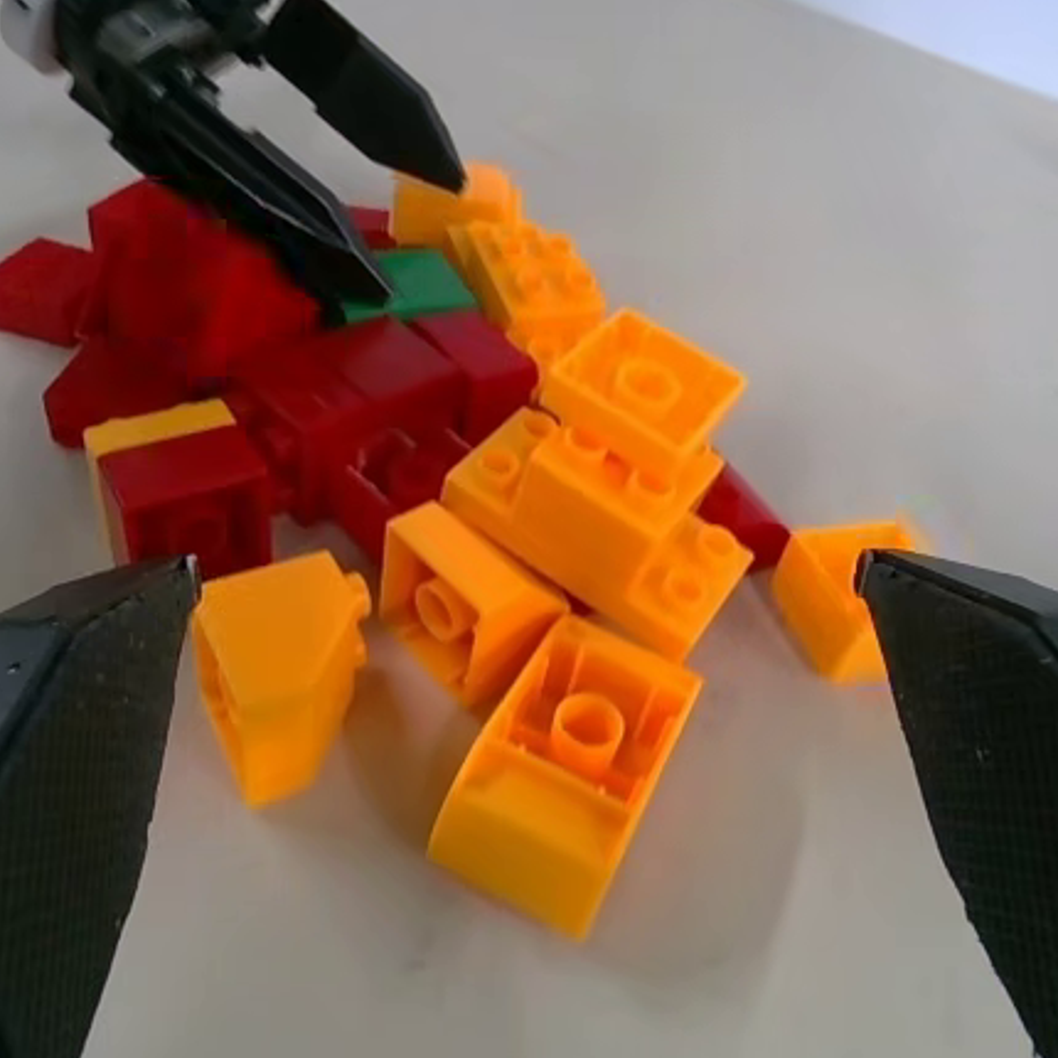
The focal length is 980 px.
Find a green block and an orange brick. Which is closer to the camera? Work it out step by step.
Green block: at (429, 286), depth ≈ 26.1 cm
Orange brick: at (537, 823), depth ≈ 15.8 cm
Comparison: 15.8 < 26.1
Closer to the camera: orange brick
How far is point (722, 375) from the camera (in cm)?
20.2
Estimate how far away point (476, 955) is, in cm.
16.1
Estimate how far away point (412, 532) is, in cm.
19.4
